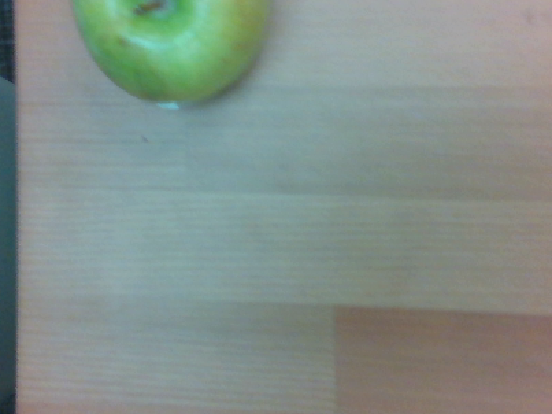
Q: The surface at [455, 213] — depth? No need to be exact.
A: Depth: 34 centimetres.
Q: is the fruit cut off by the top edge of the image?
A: Yes, it's partly out of frame.
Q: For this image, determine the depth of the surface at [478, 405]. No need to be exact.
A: Estimated at 34 centimetres.
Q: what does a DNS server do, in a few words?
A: Translates domain names to IP addresses.
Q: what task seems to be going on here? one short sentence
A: The camera seems to be over a wooden surface to look at or pick up an apple, though no grasp is visible yet.
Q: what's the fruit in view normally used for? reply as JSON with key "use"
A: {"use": "eating"}
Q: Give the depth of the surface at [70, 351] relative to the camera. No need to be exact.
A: 35 centimetres or so.
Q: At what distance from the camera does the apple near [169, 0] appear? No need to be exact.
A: Its depth is about 30 centimetres.
